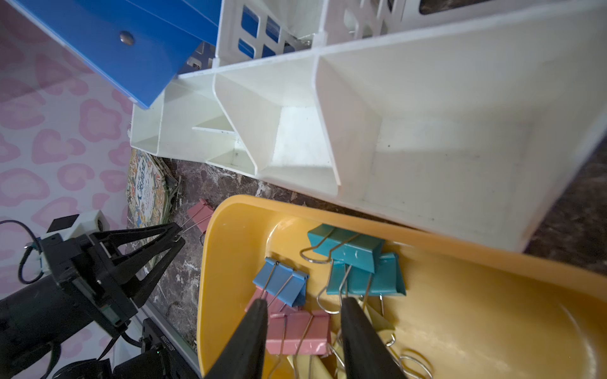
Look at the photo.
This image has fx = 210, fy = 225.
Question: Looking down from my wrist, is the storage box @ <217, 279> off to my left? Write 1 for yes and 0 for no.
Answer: 1

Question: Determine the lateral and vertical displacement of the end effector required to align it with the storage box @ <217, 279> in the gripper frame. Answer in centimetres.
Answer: Shift 7.5 centimetres left and 6.1 centimetres down.

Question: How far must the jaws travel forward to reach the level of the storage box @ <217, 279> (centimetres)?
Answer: It's 7.1 centimetres.

